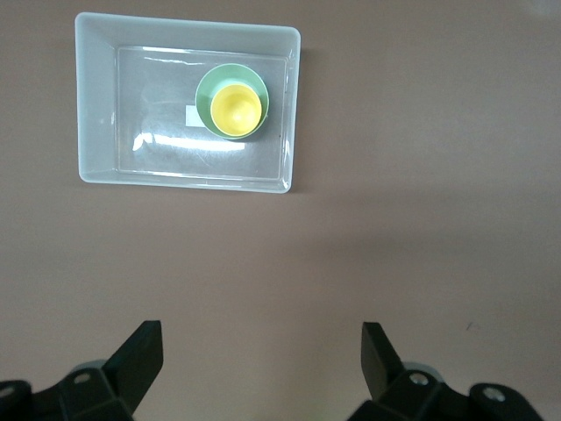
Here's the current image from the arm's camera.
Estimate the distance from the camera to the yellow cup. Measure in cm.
56.5cm.
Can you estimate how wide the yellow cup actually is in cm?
8.4cm.
